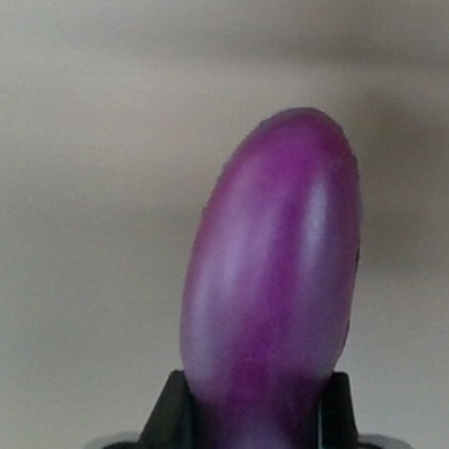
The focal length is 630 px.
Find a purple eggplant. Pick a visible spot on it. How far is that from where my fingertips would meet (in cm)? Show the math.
Where the fingertips would meet: at (257, 408), depth ≈ 16.4 cm
Purple eggplant: at (268, 289), depth ≈ 13.9 cm
Forward = object depth − fingertip depth = 13.9 − 16.4 = -2.5 cm
Right of the fingertips ≈ 0.4 cm
Down from the fingertips ≈ -3.6 cm
Total distance = √(forward² + right² + down²) = √((-2.5)² + 0.4² + (-3.6)²) = 4.4 cm
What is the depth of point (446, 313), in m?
0.289
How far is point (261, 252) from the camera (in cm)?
13.9
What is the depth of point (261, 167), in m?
0.146
